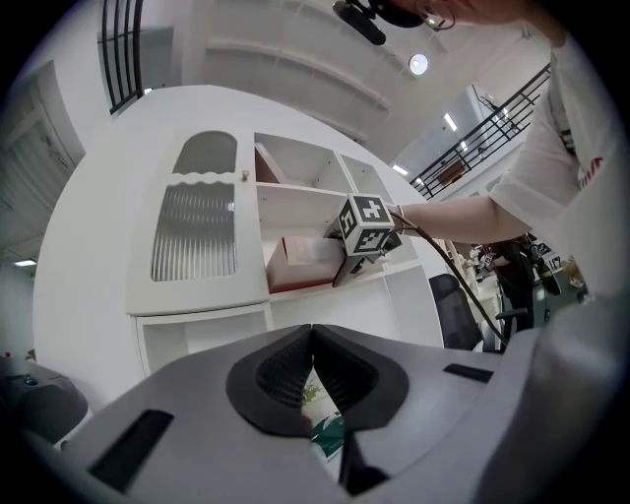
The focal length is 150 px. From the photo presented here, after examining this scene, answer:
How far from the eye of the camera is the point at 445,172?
133.43 inches

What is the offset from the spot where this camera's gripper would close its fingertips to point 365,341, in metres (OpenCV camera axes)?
(0.022, -0.001, -0.033)

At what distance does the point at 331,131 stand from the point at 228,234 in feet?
5.226

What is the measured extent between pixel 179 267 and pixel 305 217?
45.6 cm

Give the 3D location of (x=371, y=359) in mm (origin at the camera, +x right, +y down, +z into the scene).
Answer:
(27, 51, 59)

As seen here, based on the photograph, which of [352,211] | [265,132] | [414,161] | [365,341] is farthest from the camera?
[414,161]

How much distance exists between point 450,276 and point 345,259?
1120mm

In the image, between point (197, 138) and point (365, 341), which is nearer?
point (365, 341)

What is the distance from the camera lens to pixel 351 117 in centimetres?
342.4

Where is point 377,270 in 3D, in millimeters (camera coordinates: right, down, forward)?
(197, 57, 446)

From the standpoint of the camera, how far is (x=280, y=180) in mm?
437

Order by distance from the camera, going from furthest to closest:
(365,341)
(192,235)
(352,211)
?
(192,235) → (352,211) → (365,341)

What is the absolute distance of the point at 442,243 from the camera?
55.75 inches

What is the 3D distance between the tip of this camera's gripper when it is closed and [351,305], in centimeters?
56.7

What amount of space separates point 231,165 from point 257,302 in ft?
1.195

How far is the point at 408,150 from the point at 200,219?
579.8 cm

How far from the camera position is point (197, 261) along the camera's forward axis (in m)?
0.241

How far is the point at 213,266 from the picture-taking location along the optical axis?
25.1cm

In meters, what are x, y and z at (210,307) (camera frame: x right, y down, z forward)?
(-0.183, 0.097, 0.220)

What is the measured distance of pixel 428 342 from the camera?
543 mm

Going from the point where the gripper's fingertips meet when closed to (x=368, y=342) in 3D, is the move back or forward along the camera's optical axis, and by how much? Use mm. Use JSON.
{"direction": "back", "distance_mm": 35}

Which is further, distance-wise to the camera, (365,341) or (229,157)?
(229,157)

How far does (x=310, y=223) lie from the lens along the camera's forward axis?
0.646 m

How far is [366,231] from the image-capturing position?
202mm

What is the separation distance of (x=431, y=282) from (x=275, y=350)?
1.142 m

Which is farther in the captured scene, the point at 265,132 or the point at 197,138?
the point at 265,132

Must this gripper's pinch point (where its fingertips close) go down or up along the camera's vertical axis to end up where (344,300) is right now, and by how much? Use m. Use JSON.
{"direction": "down", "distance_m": 0.156}
